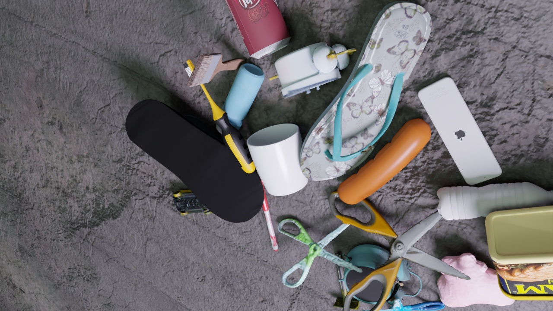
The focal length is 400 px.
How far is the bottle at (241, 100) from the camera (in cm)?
62.6
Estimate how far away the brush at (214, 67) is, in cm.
55.3
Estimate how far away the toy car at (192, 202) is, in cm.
75.6
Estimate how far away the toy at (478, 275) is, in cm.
56.2
